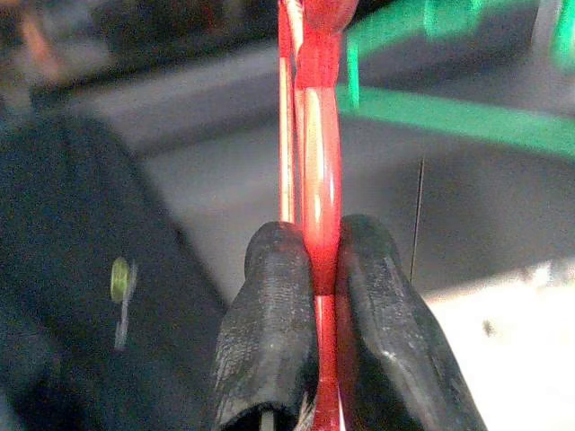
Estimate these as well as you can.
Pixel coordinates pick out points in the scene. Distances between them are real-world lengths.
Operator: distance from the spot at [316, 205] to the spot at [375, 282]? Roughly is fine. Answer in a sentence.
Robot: That's roughly 23mm.
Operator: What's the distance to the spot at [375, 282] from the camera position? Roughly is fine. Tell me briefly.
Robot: Roughly 66mm from the viewpoint.
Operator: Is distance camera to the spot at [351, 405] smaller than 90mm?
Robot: yes
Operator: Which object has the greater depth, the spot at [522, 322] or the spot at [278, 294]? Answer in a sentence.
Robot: The spot at [522, 322] is further away.
